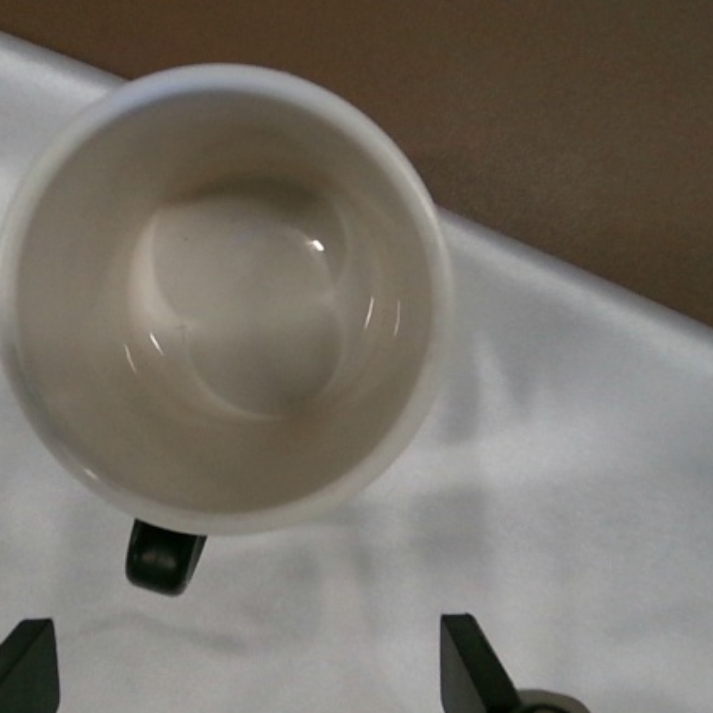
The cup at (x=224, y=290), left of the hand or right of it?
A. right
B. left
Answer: B
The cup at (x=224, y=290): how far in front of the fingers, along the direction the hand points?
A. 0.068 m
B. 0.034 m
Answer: A
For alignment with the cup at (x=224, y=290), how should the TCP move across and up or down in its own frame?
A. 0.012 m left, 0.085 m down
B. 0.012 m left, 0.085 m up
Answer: B
